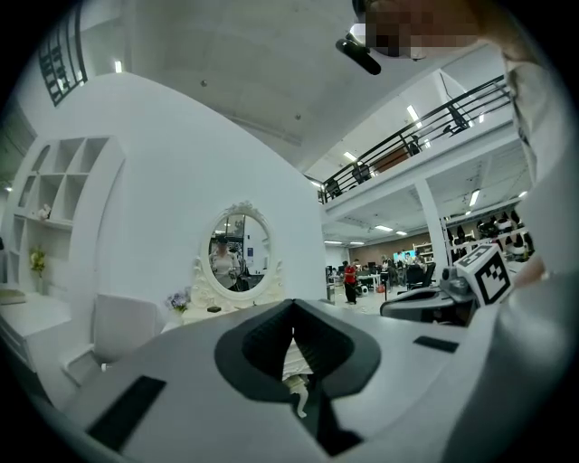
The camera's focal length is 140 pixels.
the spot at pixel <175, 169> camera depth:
0.80 metres
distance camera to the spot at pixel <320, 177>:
5.89 metres
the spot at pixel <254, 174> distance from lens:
1.15 metres
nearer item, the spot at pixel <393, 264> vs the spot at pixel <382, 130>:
the spot at pixel <382, 130>
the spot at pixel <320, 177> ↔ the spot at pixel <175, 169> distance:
5.91 metres
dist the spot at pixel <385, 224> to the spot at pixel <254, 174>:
5.10 metres
